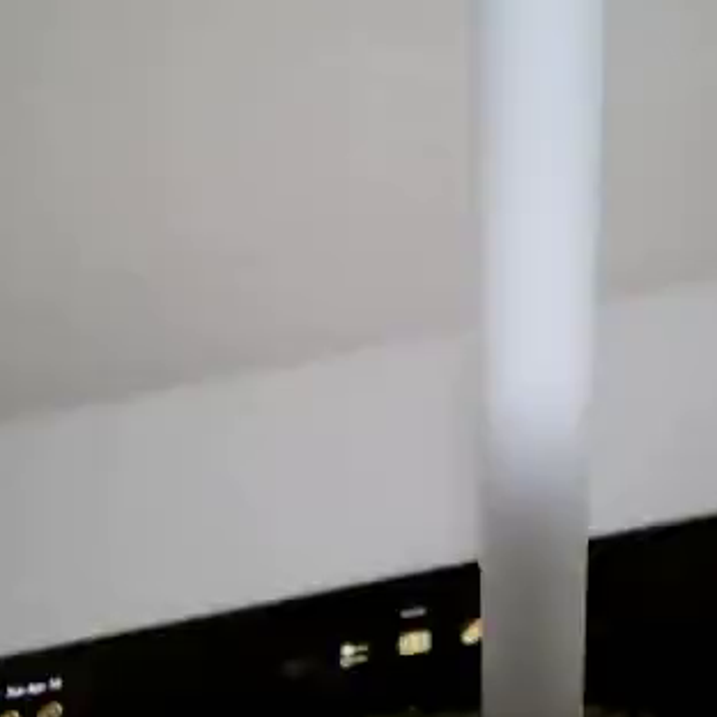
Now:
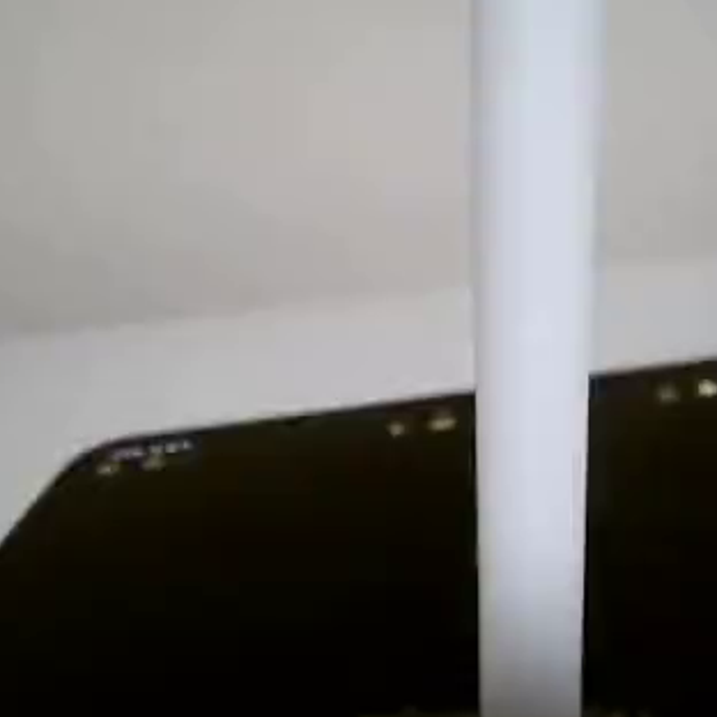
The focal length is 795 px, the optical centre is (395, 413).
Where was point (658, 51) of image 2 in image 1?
[667, 34]
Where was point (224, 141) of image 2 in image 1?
[116, 195]
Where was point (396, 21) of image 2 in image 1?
[319, 24]
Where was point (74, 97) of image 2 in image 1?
out of view
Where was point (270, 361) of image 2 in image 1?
[199, 486]
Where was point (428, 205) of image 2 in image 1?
[386, 253]
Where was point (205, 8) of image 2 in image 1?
[65, 27]
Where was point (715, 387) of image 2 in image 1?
out of view
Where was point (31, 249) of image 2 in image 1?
out of view
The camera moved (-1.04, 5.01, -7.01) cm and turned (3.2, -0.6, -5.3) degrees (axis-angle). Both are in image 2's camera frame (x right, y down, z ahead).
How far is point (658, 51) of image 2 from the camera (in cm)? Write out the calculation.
Match in image 1: (667, 34)
Lens distortion: small
With the camera's turn undone = (667, 34) rotated by (-3.2, 0.6, 5.3) degrees = (701, 112)
Disparity in y = 112 - 51 = 61 px
Pixels from centre = 112 - 413 = -301 px
Depth = (focal length · move down - pixels from centre · move ahead) / disparity = (795 · 5.01 - (-301) · (-7.01)) / 61 = (3982.95 - 2110.01) / 61 = 1872.94 / 61 = 30.7 cm
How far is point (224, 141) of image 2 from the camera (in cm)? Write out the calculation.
Match in image 1: (116, 195)
Lens distortion: small
With the camera's turn undone = (116, 195) rotated by (-3.2, 0.6, 5.3) degrees = (148, 219)
Disparity in y = 219 - 141 = 78 px
Pixels from centre = 219 - 413 = -194 px
Depth = (focal length · move down - pixels from centre · move ahead) / disparity = (795 · 5.01 - (-194) · (-7.01)) / 78 = (3982.95 - 1359.94) / 78 = 2623.01 / 78 = 33.6 cm
